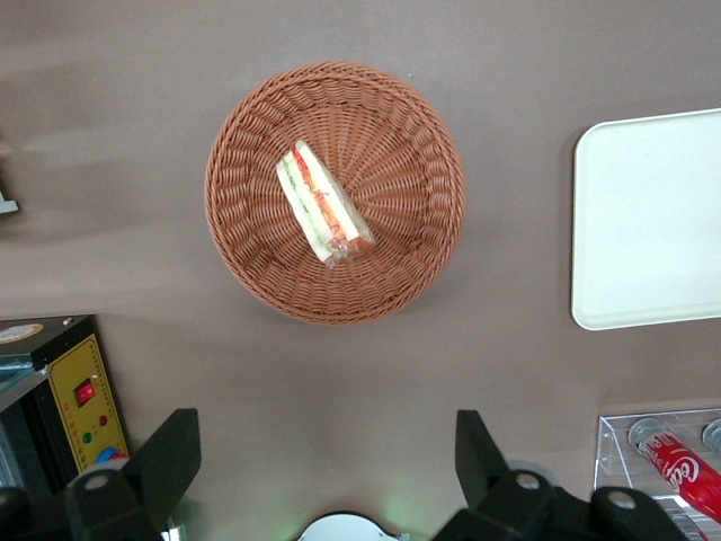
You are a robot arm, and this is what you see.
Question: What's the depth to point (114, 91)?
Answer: 20.0 inches

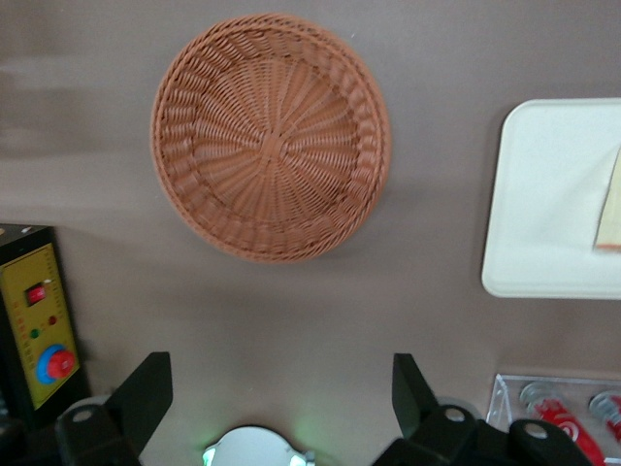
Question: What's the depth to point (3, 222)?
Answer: 22.7 inches

